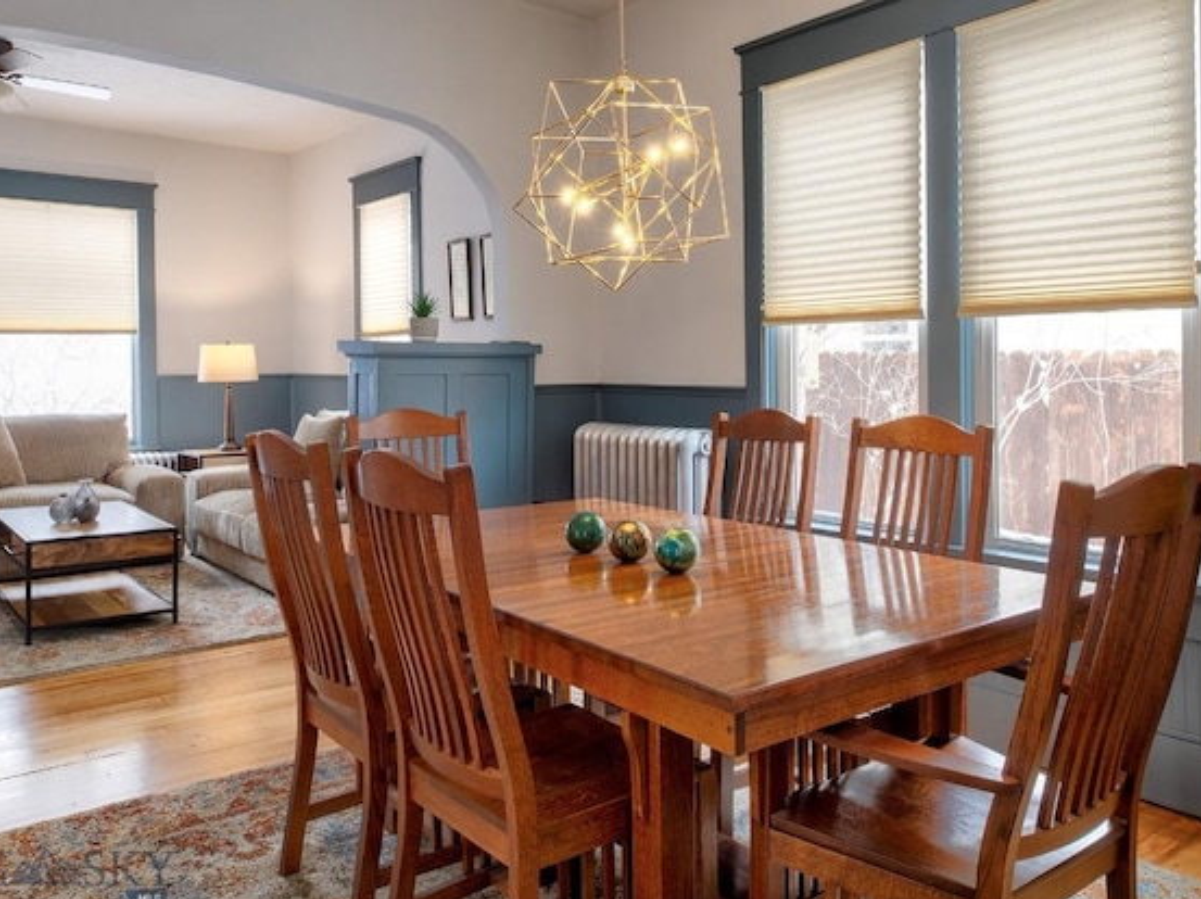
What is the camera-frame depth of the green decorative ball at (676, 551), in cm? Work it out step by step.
Edges: (676, 527), (676, 575)
True size parallel to the image plane ~ 9.8 cm
Apparent size = 575 - 527 = 48 px
Focal length ~ 1030 px
Depth = focal length * true size / apparent size = 1030 * 9.8 / 48 = 210.3 cm
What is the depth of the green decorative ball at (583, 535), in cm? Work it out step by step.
Edges: (585, 511), (585, 554)
True size parallel to the image plane ~ 9.8 cm
Apparent size = 554 - 511 = 43 px
Depth = focal length * true size / apparent size = 1030 * 9.8 / 43 = 234.7 cm
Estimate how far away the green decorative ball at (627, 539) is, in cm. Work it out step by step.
Edges: (607, 541), (652, 541)
True size parallel to the image plane ~ 9.8 cm
Apparent size = 652 - 607 = 45 px
Depth = focal length * true size / apparent size = 1030 * 9.8 / 45 = 224.3 cm
